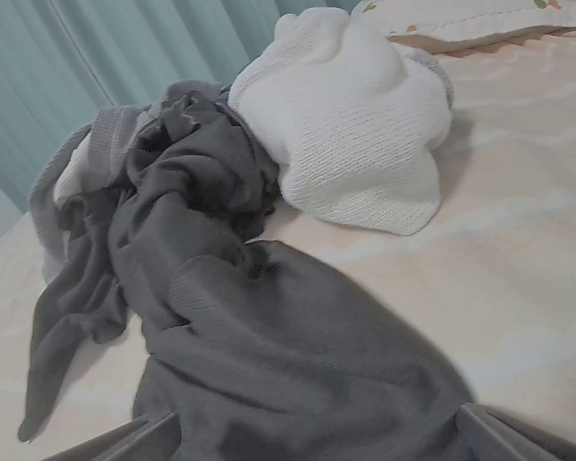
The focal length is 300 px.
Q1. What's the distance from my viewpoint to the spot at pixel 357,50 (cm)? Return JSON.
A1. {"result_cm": 17.7}

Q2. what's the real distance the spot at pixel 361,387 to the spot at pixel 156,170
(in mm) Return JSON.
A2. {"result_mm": 156}

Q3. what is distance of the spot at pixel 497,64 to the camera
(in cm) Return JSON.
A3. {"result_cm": 29.9}

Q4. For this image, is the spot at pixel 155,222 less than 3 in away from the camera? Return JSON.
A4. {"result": false}

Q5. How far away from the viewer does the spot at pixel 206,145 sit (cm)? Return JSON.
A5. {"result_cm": 19.9}

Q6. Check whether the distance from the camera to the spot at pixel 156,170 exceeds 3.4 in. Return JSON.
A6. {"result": true}

